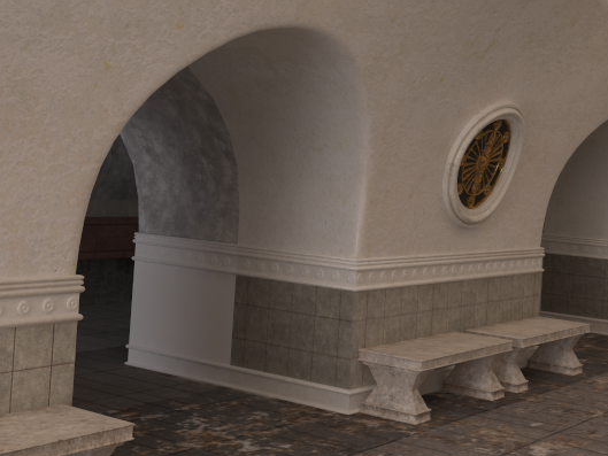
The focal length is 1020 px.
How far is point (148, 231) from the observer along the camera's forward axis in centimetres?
969

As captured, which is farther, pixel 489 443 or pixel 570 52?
pixel 570 52

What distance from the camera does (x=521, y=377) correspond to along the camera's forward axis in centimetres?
937

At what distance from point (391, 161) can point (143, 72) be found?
2.81 meters

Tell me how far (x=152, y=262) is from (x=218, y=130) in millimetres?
1545

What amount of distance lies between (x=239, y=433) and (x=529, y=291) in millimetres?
4195

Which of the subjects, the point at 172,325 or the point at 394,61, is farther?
the point at 172,325

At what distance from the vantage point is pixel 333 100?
25.6ft

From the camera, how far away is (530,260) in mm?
10507

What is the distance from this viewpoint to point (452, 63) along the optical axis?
8.06 meters

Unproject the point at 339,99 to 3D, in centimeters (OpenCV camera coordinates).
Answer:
(27, -98, 774)

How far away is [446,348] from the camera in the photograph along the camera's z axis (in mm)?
8462

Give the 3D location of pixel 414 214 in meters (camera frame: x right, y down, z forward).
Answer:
(0.94, -0.12, 8.69)

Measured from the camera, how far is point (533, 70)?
9022mm

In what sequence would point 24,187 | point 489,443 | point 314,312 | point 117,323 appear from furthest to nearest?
point 117,323
point 314,312
point 489,443
point 24,187

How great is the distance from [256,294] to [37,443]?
12.3 ft

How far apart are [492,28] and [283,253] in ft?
8.37

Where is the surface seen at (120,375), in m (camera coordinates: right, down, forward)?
(-1.61, 1.29, 9.36)

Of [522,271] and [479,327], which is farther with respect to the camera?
[522,271]

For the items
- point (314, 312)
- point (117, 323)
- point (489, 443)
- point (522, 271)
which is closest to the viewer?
point (489, 443)

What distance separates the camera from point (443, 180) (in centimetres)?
890

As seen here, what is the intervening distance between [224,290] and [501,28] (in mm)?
3288

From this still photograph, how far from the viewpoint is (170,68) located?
6.07m
